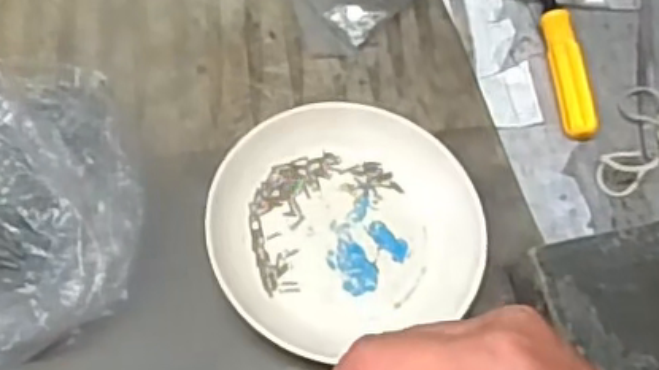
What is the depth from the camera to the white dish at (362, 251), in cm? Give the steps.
Opposite edges: (203, 233), (488, 233)
Physical span parallel to the image plane ≈ 12.6 cm
Span in pixels = 488 - 203 = 285 px
Focal length ≈ 890 px
Depth = focal length * physical span / span in pixels = 890 * 12.6 / 285 = 39.3 cm
